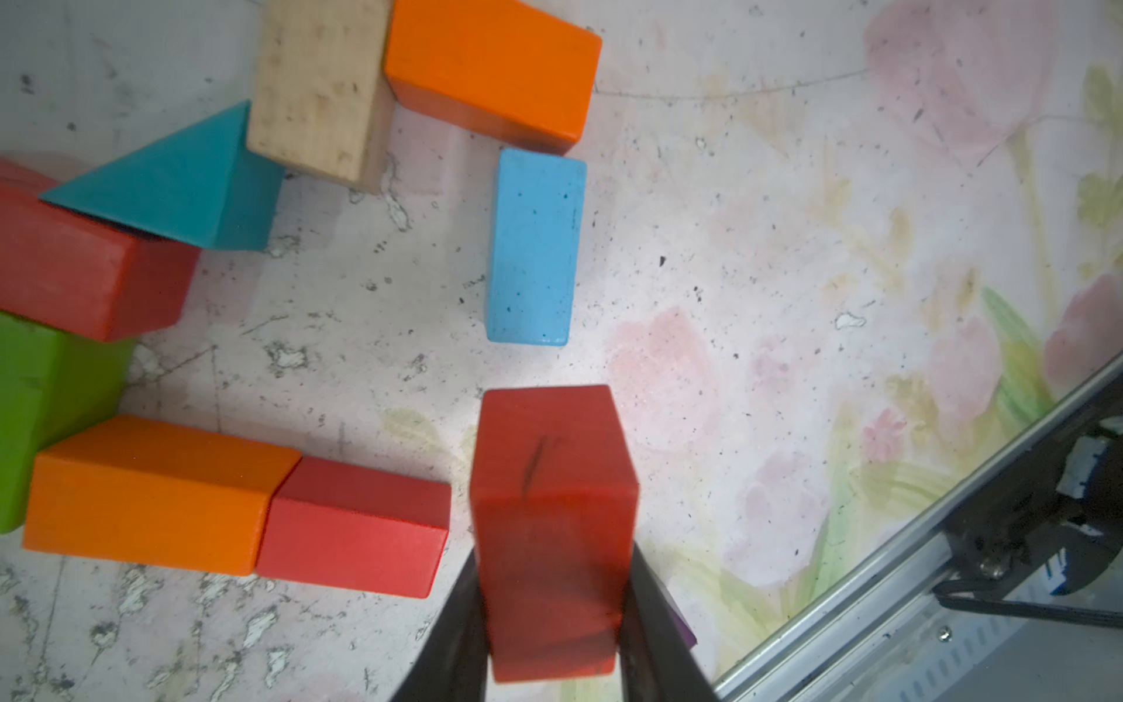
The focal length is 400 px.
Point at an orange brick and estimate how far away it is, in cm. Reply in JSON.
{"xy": [489, 64], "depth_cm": 11.5}
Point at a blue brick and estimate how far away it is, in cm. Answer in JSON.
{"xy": [540, 183], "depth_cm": 12.6}
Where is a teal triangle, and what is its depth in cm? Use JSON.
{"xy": [193, 191], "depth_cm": 10.5}
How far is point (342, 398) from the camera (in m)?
0.153
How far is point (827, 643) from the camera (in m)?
0.240
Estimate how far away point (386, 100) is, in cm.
12.5
